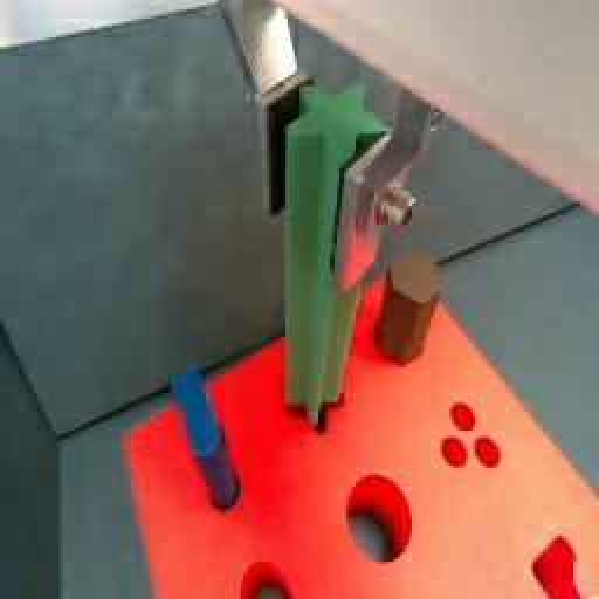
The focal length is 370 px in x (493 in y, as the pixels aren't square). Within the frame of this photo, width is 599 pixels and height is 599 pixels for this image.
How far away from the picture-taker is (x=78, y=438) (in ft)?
0.934

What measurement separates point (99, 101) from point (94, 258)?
0.288 ft

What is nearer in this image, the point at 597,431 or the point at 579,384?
the point at 597,431

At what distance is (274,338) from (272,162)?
0.649ft

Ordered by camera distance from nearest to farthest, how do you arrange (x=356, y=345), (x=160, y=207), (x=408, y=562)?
(x=408, y=562)
(x=356, y=345)
(x=160, y=207)

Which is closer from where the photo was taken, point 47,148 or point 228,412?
point 228,412

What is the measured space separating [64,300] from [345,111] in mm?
244

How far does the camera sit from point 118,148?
0.906 feet

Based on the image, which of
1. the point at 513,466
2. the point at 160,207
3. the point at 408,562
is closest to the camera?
the point at 408,562

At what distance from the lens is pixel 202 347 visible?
0.305m

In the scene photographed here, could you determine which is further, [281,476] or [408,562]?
[281,476]

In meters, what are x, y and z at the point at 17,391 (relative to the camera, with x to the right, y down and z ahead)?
(-0.195, 0.048, 0.258)

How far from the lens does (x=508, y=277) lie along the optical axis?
0.361m

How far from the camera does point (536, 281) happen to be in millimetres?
356

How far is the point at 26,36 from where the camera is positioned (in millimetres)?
411

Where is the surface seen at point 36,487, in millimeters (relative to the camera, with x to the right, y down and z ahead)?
(-172, 93, 243)

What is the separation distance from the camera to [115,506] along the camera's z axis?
10.17 inches

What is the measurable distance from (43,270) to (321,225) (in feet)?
0.762

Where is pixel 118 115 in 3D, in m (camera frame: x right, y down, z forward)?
(-0.132, -0.106, 0.275)

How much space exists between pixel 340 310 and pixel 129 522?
19.4cm

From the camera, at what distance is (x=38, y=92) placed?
10.24 inches

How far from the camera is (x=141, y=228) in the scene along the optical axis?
0.935 ft

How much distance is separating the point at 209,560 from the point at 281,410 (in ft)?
0.252
